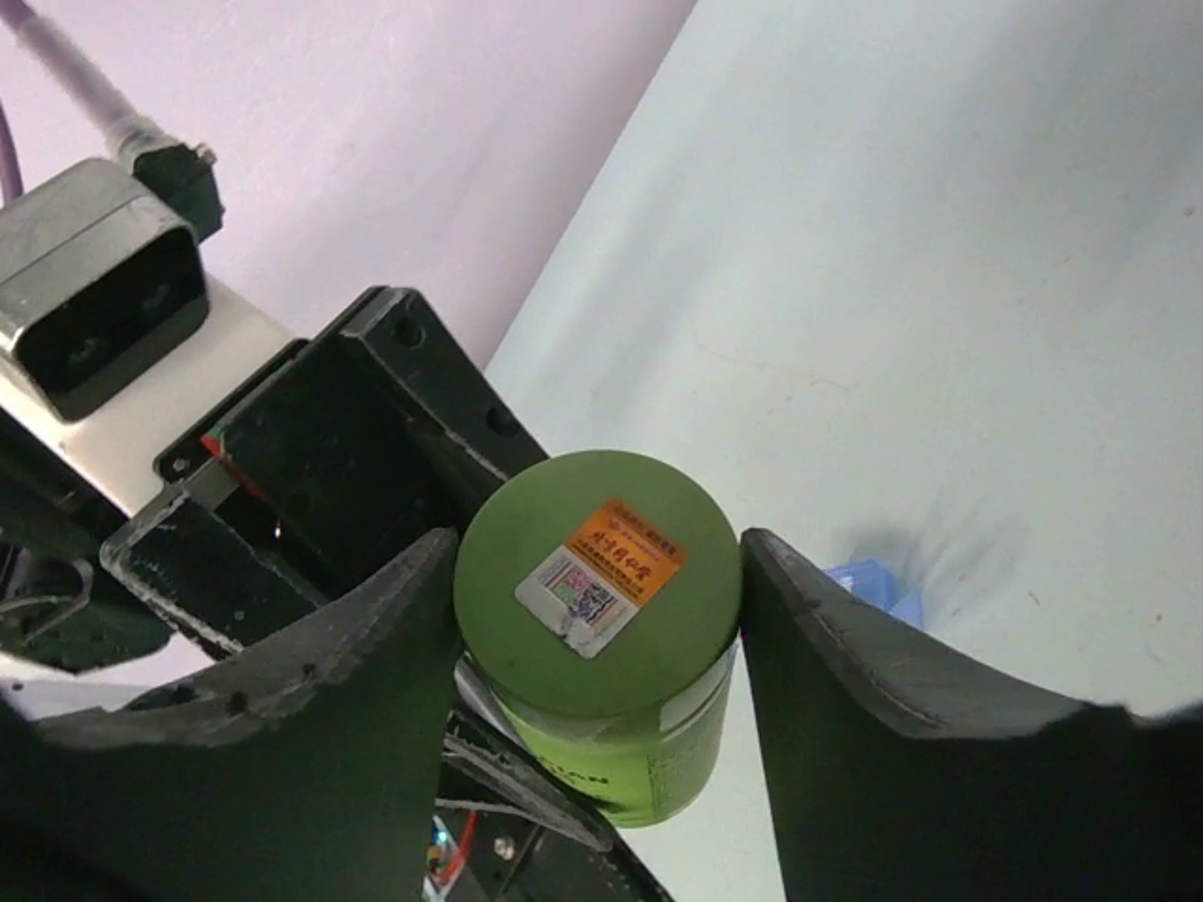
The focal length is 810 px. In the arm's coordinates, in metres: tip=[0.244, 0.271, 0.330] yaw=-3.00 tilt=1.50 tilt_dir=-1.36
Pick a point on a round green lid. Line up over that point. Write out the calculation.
Round green lid: at (583, 489)
Where the gripper would land: (1092, 798)
Gap right in the image ~ 0.007 m (measured parallel to the ground, though from here the point appears left of the landing spot)
Gap up in the image ~ 0.004 m
Image right, in the arm's axes = (cos(yaw), sin(yaw)) = (cos(-3.00), sin(-3.00)) = (-0.990, -0.141)
Image up, in the arm's axes = (-sin(yaw), cos(yaw)) = (0.141, -0.990)
Move = gap right * image right + gap up * image up = 0.007 * (-0.990, -0.141) + 0.004 * (0.141, -0.990) = (-0.006, -0.005) m
New position = tip + move = (0.244, 0.271) + (-0.006, -0.005) = (0.238, 0.266) m
Length of the move = sqrt((-0.006)**2 + (-0.005)**2) = 0.008 m
Lined up before the move (within 0.02 m)? 0.008 < 0.02, so yes
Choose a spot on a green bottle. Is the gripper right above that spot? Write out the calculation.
Green bottle: at (600, 559)
Where the gripper would land: (1092, 798)
Gap right in the image ~ 0.009 m (measured parallel to the ground, though from here the point appears left of the landing spot)
Gap up in the image ~ -0.009 m (measured parallel to the ground, though from here the point appears above the landing spot)
Image right, in the arm's axes = (cos(yaw), sin(yaw)) = (cos(-3.00), sin(-3.00)) = (-0.990, -0.141)
Image up, in the arm's axes = (-sin(yaw), cos(yaw)) = (0.141, -0.990)
Move = gap right * image right + gap up * image up = 0.009 * (-0.990, -0.141) + (-0.009) * (0.141, -0.990) = (-0.010, 0.008) m
New position = tip + move = (0.244, 0.271) + (-0.010, 0.008) = (0.234, 0.279) m
Length of the move = sqrt((-0.010)**2 + 0.008**2) = 0.013 m
Lined up (within 0.02 m)? 0.013 < 0.02, so yes
